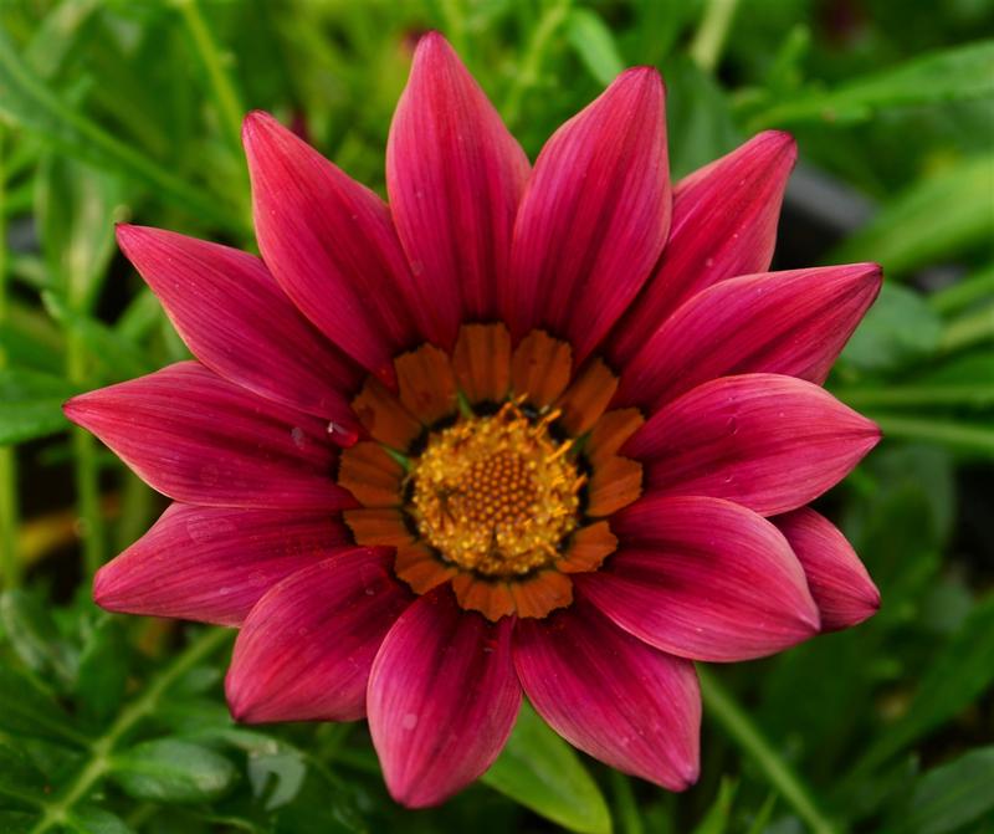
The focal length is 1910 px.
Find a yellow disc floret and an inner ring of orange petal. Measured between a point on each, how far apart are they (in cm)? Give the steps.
Yellow disc floret: at (496, 492), depth ≈ 20.3 cm
Inner ring of orange petal: at (492, 469), depth ≈ 20.4 cm
Gap in the image plane ≈ 0.3 cm
Depth gap = 20.4 − 20.3 = 0.1 cm
Distance = √(gap in the image plane² + depth gap²) = √(0.3² + 0.1²) = 0.3 cm
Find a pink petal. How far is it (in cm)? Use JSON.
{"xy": [454, 187], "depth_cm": 17.4}
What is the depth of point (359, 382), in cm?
18.8
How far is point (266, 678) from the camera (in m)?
0.159
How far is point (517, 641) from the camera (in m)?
0.172
